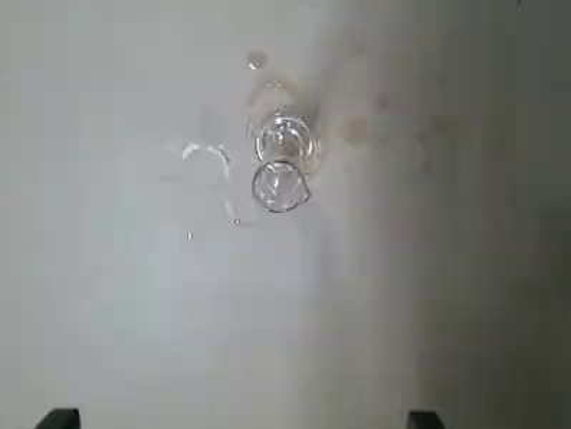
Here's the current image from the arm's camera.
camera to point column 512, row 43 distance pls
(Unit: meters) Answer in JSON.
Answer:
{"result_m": 0.526}
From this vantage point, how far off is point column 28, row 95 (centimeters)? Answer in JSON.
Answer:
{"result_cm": 53.6}
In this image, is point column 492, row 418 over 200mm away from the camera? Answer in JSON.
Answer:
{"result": true}
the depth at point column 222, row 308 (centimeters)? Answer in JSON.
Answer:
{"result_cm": 58.5}
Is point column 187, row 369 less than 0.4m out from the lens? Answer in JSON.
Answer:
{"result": false}
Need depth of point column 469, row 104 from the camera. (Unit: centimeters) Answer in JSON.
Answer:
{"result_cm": 53.8}
